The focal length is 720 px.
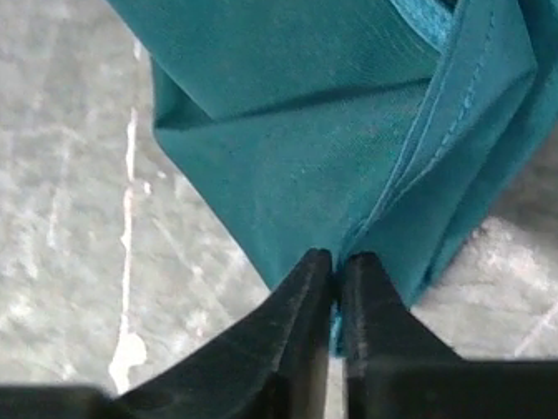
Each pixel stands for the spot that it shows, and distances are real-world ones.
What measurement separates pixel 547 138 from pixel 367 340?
81mm

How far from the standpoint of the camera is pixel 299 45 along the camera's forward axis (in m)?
0.17

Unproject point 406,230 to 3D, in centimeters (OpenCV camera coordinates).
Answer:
(2.8, 0.5, 15.7)

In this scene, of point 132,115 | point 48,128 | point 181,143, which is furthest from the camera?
point 48,128

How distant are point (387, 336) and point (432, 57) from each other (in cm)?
8.1

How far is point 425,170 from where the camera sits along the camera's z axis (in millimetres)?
146

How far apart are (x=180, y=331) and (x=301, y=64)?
4.45 inches

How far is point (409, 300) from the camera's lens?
0.17 meters

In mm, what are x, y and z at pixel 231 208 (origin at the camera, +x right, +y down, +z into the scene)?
(-12, 0, 203)

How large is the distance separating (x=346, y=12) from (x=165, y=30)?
58 mm

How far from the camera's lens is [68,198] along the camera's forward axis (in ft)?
0.89

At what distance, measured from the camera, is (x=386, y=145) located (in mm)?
163

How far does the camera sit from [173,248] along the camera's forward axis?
0.791ft

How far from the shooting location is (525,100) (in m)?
0.15

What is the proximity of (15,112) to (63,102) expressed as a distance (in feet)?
0.10

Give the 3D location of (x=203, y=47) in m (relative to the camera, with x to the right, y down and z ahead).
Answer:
(-0.020, -0.043, 0.193)

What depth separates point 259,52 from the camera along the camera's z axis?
18.3cm

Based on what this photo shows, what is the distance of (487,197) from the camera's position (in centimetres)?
16.0

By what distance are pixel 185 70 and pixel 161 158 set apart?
1.62 inches

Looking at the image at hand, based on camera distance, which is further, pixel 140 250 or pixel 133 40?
pixel 140 250

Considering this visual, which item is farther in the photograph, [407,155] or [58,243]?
[58,243]

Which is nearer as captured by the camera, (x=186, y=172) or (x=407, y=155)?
(x=407, y=155)

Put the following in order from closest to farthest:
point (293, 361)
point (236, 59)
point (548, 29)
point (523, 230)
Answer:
1. point (293, 361)
2. point (548, 29)
3. point (523, 230)
4. point (236, 59)
